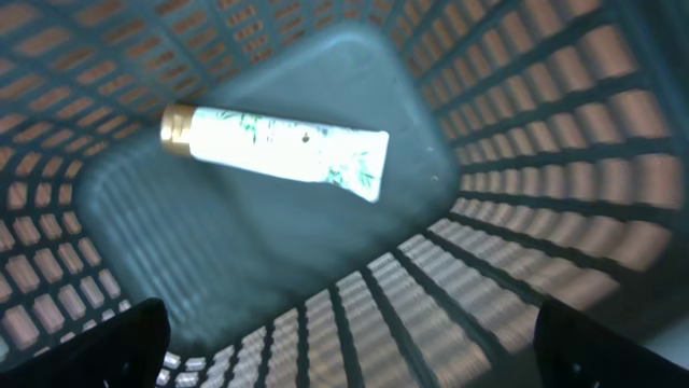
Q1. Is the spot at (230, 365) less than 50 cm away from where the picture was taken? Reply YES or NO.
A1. YES

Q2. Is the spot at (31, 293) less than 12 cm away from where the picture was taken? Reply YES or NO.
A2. NO

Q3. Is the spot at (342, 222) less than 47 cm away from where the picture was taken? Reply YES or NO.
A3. YES

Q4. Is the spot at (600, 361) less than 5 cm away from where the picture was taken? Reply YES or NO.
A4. NO

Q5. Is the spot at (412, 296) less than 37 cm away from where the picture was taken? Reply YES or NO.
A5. YES

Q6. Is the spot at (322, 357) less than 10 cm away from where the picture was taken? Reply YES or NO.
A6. NO

